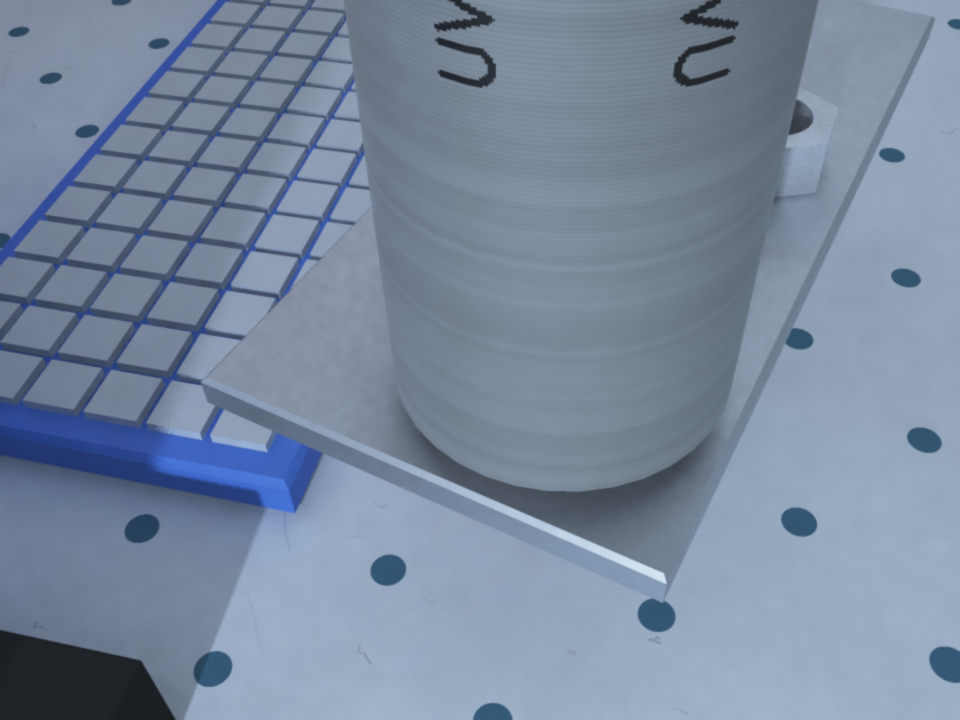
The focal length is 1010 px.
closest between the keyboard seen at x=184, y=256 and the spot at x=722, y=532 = the spot at x=722, y=532
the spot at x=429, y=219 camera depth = 14 cm
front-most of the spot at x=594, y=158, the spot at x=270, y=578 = the spot at x=594, y=158
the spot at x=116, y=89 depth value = 42 cm
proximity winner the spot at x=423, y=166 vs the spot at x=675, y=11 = the spot at x=675, y=11
